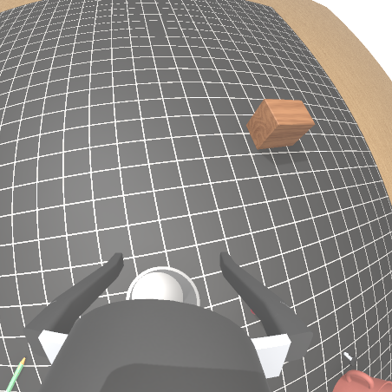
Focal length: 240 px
lateral correction for the key (cm):
33.1 to the right
end effector to the key axial (cm):
7.3
Image-frame vertical shift to point the gripper at the block seen at (279, 123):
up
L/R of the block seen at (279, 123) w.r.t. gripper:
right
the block seen at (279, 123) range from camera (cm):
33.2
